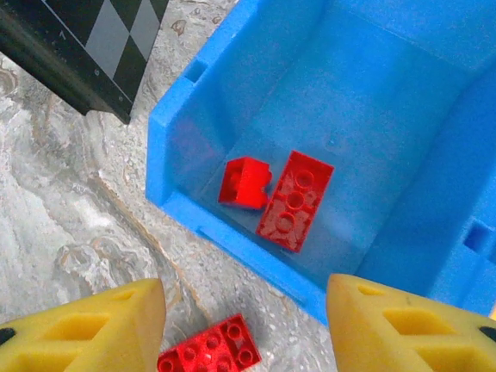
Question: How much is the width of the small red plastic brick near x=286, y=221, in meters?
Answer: Roughly 0.031 meters.

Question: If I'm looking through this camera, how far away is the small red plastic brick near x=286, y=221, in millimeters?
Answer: Roughly 229 millimeters.

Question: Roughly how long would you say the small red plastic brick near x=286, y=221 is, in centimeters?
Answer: Roughly 6.3 centimeters.

